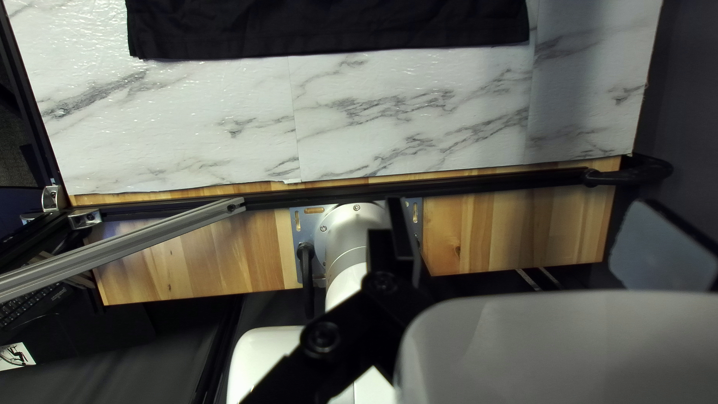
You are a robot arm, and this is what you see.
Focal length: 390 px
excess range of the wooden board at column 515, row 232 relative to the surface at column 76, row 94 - 11.1 cm
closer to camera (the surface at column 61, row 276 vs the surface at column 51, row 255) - the surface at column 61, row 276
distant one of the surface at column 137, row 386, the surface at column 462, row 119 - the surface at column 137, row 386
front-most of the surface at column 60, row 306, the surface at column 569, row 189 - the surface at column 569, row 189
